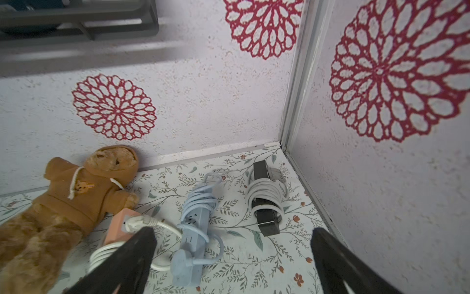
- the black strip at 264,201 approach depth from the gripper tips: 0.18m.
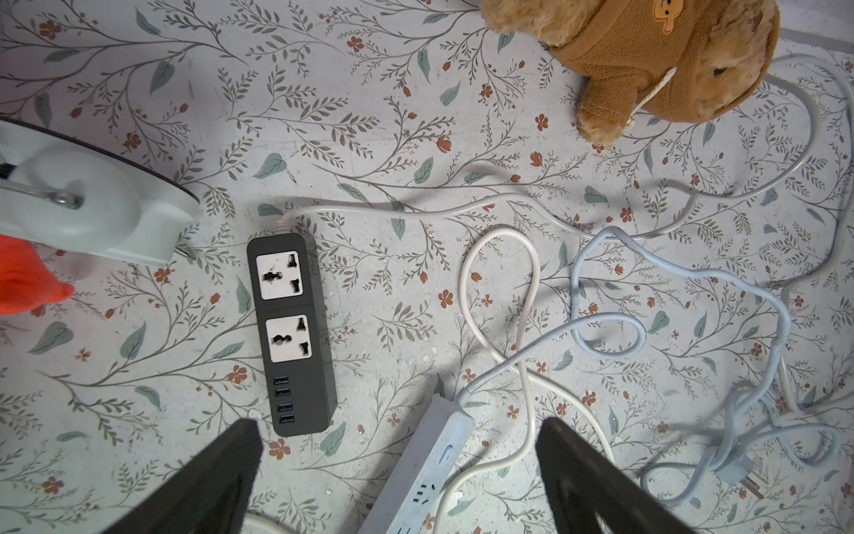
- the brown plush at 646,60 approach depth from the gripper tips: 0.26m.
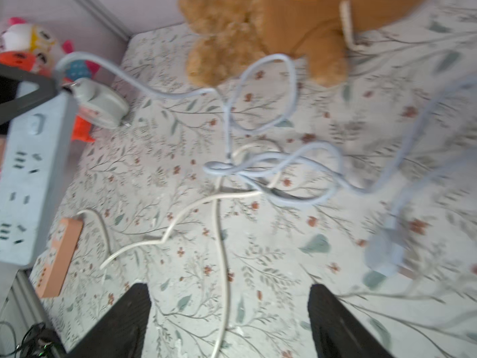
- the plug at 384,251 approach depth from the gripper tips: 0.11m.
